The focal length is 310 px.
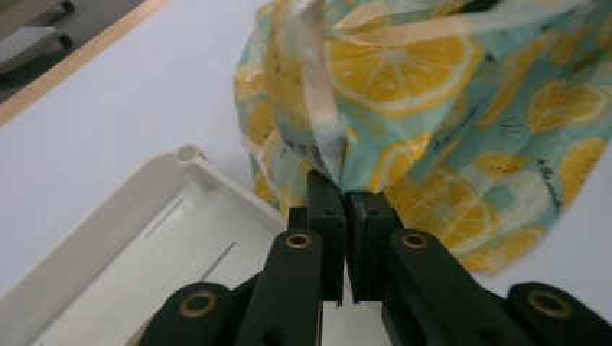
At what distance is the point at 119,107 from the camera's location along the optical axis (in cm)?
29.0

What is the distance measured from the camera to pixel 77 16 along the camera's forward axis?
1.608 meters

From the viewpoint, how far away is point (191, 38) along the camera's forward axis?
324 millimetres

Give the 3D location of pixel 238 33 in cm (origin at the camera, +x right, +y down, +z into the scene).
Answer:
(-6.8, -14.0, 31.3)

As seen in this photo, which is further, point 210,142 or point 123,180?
point 210,142

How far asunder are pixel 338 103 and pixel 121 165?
0.227m

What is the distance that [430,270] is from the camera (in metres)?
0.062

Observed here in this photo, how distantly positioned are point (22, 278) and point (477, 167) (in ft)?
0.847

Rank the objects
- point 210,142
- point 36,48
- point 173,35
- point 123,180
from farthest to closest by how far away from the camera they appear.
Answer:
point 36,48
point 173,35
point 210,142
point 123,180

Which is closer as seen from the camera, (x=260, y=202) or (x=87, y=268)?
(x=260, y=202)

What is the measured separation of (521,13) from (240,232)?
176 millimetres

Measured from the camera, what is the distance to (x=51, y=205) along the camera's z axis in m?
0.246

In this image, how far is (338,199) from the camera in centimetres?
8.8

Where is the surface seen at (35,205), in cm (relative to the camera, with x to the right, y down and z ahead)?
(-21.7, 2.6, 24.9)

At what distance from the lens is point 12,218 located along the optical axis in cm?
24.6

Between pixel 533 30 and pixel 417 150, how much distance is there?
0.186 feet

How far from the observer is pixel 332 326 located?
0.165 metres

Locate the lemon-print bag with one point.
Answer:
[464,121]
